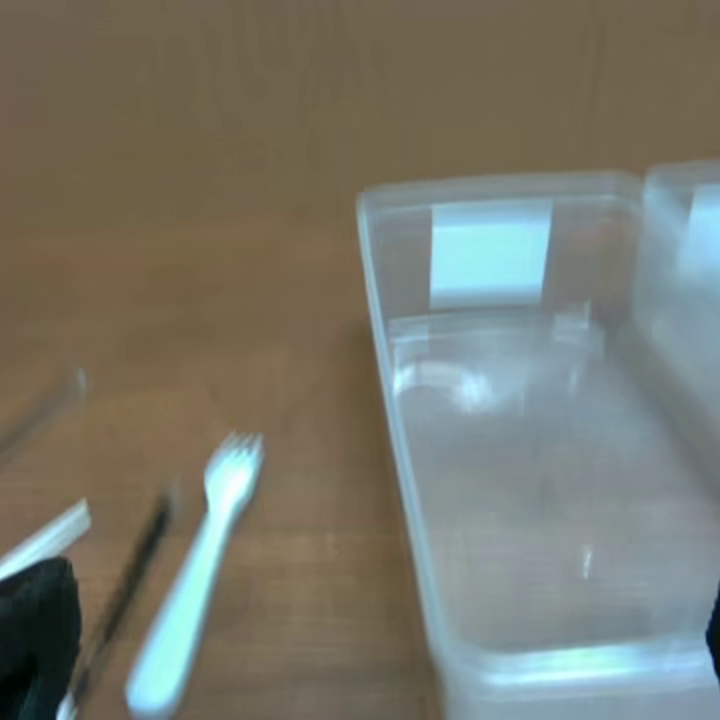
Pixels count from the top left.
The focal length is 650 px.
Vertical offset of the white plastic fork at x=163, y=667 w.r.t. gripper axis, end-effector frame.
down 15.9 cm
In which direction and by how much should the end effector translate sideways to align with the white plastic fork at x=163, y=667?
left 9.7 cm
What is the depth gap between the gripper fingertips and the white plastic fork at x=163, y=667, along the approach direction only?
about 11.4 cm
